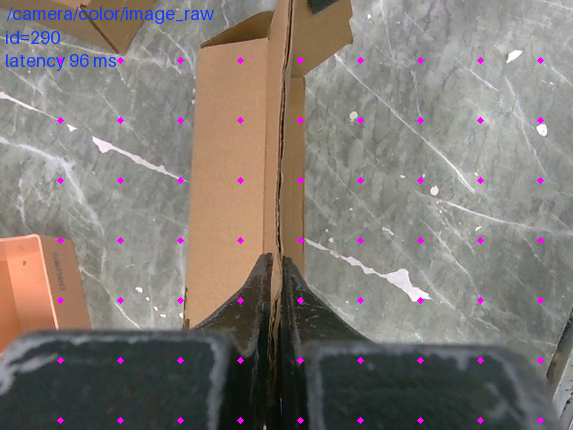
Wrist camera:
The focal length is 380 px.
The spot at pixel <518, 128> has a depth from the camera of 32 centimetres.
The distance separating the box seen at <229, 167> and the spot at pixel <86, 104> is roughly 21 centimetres.
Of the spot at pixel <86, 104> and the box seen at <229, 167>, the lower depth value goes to the box seen at <229, 167>.
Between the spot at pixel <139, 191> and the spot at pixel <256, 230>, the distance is 16 centimetres.
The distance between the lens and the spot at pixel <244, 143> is 24 centimetres.
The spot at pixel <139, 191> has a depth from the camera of 33 centimetres.
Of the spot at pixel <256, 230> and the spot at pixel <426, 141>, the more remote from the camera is the spot at pixel <426, 141>.
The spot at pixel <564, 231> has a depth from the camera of 31 centimetres.
